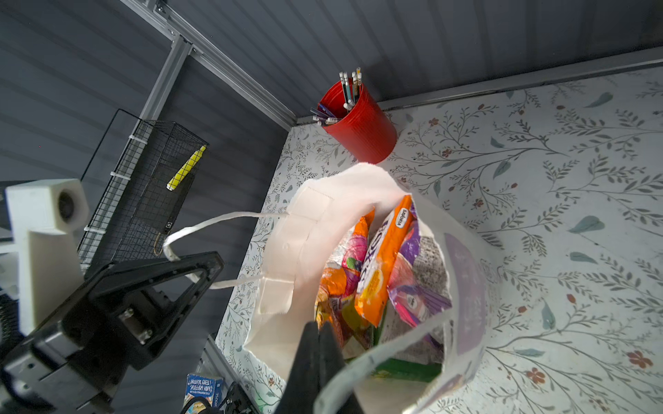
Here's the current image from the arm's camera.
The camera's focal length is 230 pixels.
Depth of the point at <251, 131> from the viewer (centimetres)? Close to 77.4 centimetres.
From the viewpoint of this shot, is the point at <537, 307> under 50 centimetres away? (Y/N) Y.
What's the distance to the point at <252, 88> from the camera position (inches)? Roughly 29.0 inches.
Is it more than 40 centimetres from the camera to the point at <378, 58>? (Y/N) Y.
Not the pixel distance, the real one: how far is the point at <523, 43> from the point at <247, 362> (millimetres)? Estimated: 837 millimetres.
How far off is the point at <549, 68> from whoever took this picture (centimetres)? About 37.7 centimetres.
